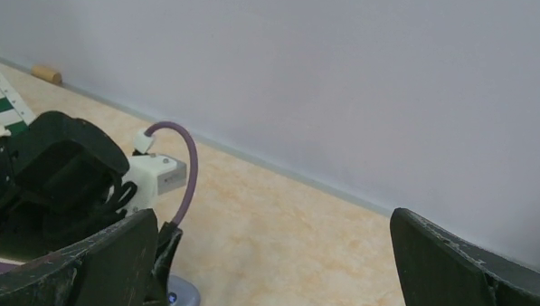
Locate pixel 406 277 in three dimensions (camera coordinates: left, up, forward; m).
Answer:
(-0.046, -0.042, 0.129)

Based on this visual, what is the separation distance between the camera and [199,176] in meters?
0.649

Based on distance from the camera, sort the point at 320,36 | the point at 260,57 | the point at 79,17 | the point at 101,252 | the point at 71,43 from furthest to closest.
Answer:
the point at 71,43
the point at 79,17
the point at 260,57
the point at 320,36
the point at 101,252

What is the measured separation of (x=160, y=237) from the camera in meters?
0.367

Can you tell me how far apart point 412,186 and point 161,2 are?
19.53 inches

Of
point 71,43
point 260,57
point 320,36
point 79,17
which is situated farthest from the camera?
point 71,43

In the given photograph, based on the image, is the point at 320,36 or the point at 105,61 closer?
the point at 320,36

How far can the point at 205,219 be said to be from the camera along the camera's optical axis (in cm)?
59.1

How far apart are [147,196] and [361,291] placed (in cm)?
34.2

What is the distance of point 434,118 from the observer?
556 millimetres

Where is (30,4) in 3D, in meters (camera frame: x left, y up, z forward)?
(0.427, 0.264, 0.714)

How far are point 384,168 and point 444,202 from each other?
0.375ft

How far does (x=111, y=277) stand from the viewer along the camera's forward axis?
0.107m

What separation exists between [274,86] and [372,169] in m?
0.213

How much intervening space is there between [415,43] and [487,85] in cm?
10.9

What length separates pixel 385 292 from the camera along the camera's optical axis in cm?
54.7

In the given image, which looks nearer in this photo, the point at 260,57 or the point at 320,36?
the point at 320,36

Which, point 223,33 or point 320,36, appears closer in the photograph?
point 320,36

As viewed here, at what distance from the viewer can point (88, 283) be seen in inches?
3.73

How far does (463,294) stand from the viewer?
89 millimetres

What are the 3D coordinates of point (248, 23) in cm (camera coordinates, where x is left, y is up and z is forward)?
(3.1, 19.0, 57.9)

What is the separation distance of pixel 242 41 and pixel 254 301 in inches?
14.79

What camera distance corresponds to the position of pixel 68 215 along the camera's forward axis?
29.5 centimetres
